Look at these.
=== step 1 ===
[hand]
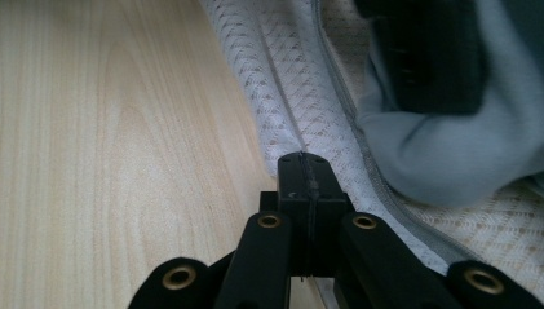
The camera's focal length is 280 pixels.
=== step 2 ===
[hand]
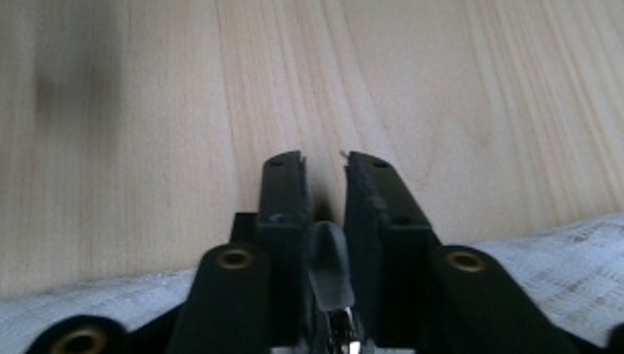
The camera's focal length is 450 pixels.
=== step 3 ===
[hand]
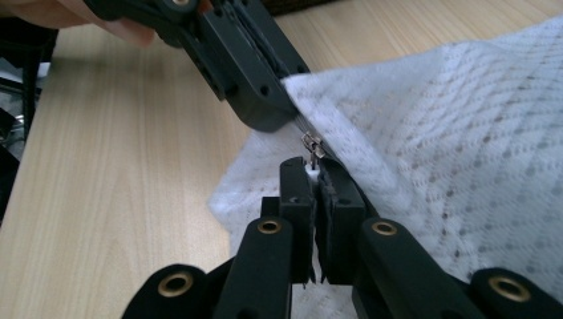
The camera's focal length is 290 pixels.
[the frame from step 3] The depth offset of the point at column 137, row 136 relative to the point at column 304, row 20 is -4.3 centimetres.
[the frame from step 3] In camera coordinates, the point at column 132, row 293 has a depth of 13.5 centimetres.
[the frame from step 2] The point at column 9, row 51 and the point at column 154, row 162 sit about 5.2 centimetres from each other.
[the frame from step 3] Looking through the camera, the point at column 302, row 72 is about 10.0 centimetres away.
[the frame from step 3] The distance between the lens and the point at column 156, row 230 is 15.0 centimetres.
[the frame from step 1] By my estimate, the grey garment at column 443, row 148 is 8.4 centimetres from the camera.
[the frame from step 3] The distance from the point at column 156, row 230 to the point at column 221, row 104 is 8.9 centimetres.
